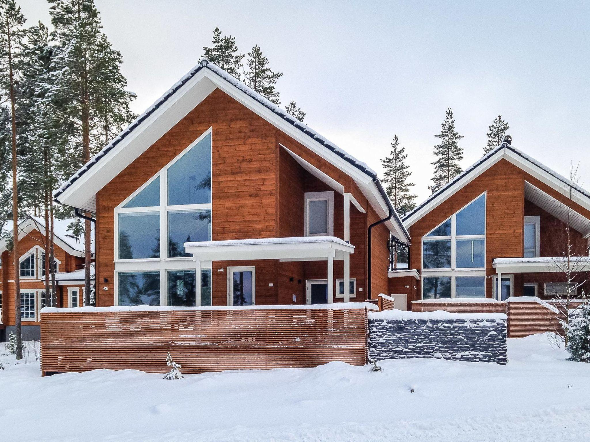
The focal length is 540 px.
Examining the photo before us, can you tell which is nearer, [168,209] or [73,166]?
[168,209]

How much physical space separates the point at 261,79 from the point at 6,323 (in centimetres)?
1925

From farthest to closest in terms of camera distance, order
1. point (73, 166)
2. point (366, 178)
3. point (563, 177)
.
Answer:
point (73, 166), point (563, 177), point (366, 178)

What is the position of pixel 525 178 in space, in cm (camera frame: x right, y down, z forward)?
(857, -159, 1992)

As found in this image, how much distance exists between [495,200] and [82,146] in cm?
1660

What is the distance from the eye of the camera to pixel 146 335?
40.0ft

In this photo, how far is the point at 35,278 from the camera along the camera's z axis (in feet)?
88.9

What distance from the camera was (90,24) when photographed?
22016 millimetres

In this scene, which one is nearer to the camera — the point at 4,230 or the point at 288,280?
the point at 288,280

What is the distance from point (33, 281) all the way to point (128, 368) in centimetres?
1753

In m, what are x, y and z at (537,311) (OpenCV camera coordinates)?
(7.50, 2.79, 16.61)

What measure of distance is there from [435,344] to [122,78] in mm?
18100

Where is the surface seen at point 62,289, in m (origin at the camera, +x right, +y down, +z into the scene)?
(-11.55, 3.43, 26.70)

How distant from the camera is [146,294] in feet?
47.5

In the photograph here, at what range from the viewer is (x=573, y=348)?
439 inches

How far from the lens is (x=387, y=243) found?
20.7 meters

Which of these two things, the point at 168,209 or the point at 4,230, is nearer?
the point at 168,209

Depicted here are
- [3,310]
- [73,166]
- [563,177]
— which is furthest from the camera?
[3,310]

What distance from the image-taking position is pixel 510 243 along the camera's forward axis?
19953mm

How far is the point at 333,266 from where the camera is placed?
16031 mm

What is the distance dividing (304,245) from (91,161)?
623 cm

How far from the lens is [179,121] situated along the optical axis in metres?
14.5

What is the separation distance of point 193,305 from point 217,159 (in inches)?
155
